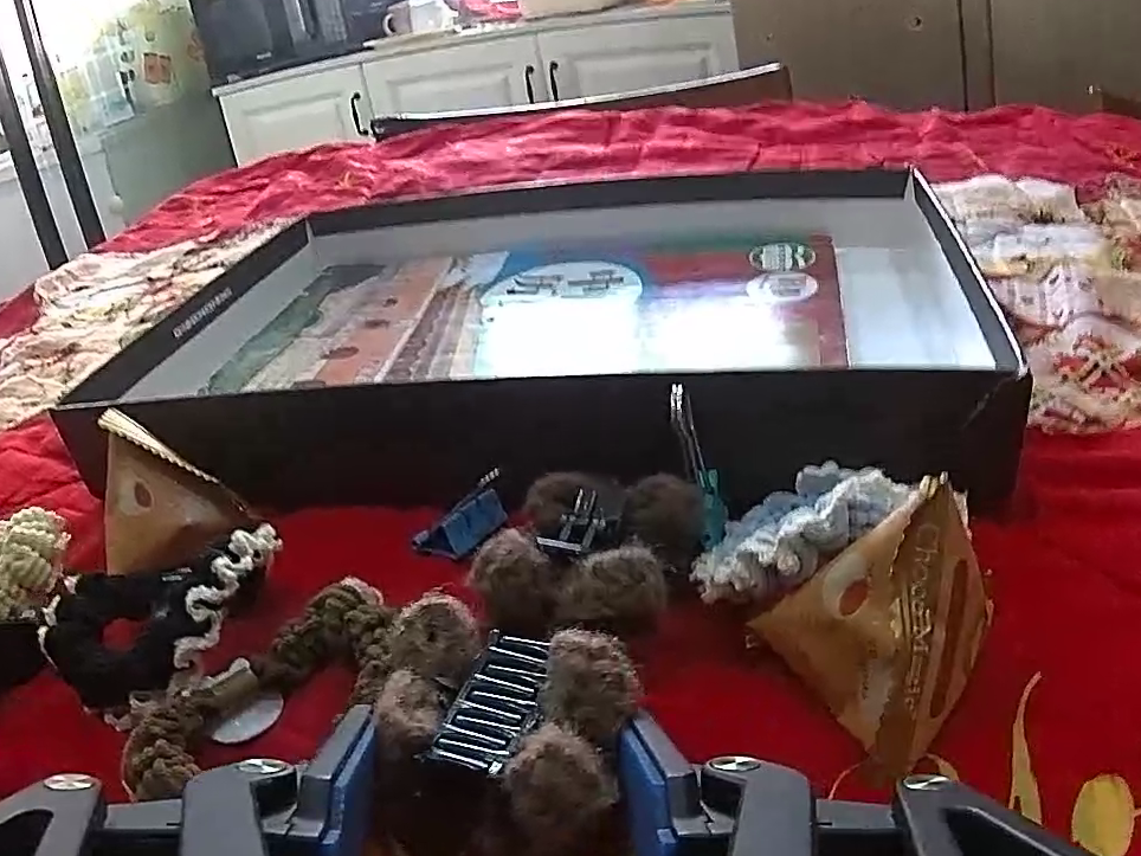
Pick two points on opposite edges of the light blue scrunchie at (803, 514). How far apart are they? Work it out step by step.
Real size: about 4.8 cm
Opposite edges: (701, 599), (879, 471)
Size in the image = sqrt((879 - 701)^2 + (599 - 471)^2) = 219 px
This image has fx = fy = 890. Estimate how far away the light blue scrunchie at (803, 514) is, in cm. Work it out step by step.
Depth = focal length * real size / size in the image = 890 * 4.8 / 219 = 19.5 cm
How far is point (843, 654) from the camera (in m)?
0.165
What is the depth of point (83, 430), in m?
0.294
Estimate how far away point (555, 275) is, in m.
0.392
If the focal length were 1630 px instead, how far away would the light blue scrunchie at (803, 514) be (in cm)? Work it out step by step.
Depth = focal length * real size / size in the image = 1630 * 4.8 / 219 = 35.7 cm
